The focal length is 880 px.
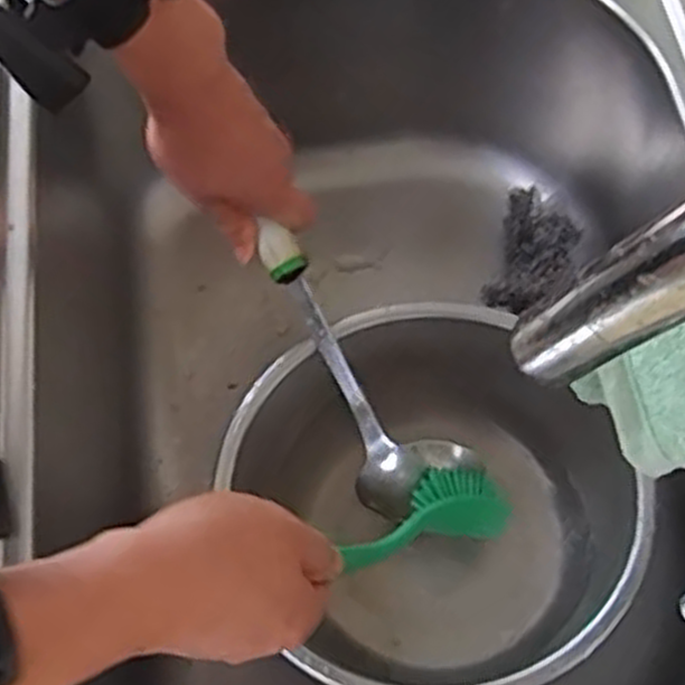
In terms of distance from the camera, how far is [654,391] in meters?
0.33

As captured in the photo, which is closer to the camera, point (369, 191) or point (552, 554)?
point (552, 554)

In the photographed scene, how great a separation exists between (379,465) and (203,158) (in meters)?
0.23

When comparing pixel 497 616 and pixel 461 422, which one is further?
pixel 461 422

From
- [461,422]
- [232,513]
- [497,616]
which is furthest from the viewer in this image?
[461,422]

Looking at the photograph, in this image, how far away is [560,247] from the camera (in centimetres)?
70.0

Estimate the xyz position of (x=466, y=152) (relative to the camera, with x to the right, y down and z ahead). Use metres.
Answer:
(0.106, -0.159, 0.762)

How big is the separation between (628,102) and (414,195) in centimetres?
19.7

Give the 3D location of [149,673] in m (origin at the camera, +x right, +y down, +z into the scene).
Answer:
(-0.125, 0.214, 0.560)

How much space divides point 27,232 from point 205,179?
0.360 ft

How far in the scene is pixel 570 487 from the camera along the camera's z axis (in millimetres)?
614

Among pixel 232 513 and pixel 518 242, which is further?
pixel 518 242

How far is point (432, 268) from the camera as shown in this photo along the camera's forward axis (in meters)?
0.78

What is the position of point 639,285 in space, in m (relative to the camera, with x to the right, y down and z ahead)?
(0.066, -0.012, 0.192)

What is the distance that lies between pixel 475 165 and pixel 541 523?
31.6cm

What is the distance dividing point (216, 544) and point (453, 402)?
1.027 ft

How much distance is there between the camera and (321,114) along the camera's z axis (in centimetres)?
79.3

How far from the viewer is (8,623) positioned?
30.4 cm

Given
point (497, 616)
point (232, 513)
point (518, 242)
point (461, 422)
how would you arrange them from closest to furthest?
point (232, 513)
point (497, 616)
point (461, 422)
point (518, 242)

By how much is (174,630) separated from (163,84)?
0.990 feet

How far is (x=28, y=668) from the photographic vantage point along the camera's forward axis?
0.30m

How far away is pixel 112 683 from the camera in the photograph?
545mm

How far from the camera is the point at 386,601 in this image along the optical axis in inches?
23.71
